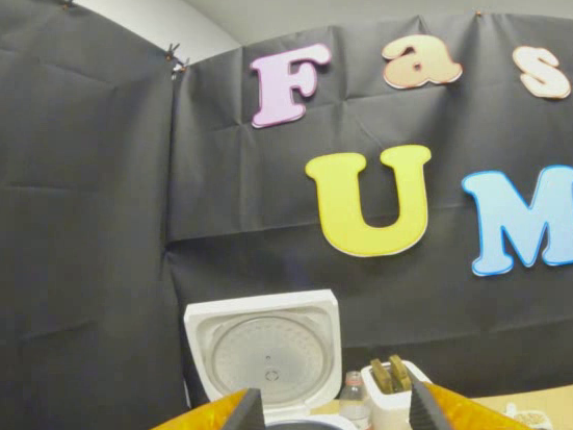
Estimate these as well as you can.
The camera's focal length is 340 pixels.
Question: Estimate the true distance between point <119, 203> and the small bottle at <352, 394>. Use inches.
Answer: 35.8 in

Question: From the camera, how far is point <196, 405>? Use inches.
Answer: 39.7 in

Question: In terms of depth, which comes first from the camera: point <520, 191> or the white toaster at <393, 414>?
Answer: the white toaster at <393, 414>

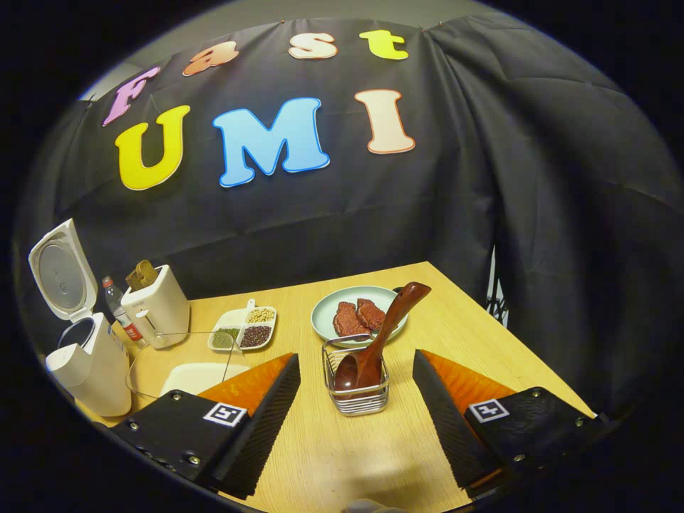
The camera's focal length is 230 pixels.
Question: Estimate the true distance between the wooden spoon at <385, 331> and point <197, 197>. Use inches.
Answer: 27.5 in

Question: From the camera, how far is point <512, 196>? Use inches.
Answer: 22.7 in

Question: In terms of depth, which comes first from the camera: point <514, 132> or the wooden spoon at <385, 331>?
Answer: the wooden spoon at <385, 331>

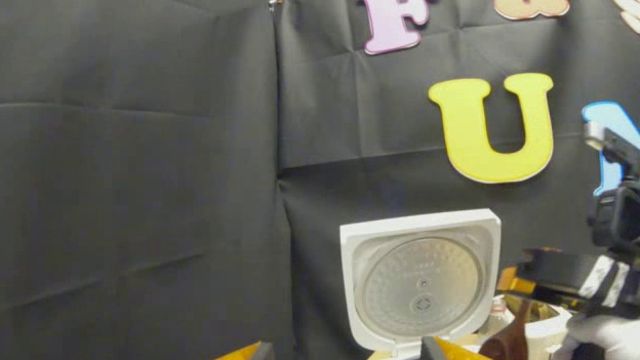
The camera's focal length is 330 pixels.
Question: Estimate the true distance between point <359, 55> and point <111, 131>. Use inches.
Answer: 31.6 in

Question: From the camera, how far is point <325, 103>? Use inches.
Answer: 42.3 in

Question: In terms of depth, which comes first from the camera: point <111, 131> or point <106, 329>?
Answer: point <106, 329>

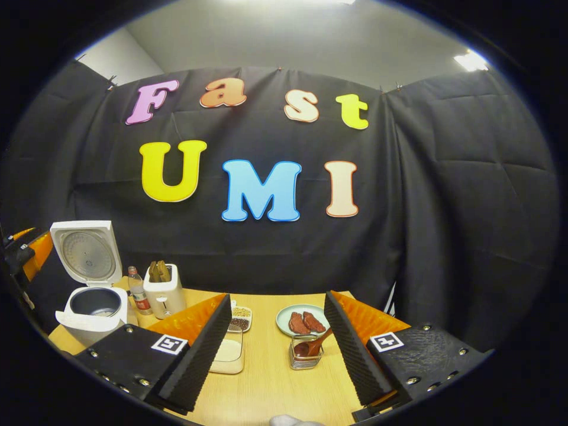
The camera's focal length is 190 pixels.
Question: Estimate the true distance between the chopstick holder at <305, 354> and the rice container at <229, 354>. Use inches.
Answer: 7.9 in

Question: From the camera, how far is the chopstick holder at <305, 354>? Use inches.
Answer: 13.7 in

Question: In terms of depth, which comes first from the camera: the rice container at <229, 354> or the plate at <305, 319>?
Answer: the rice container

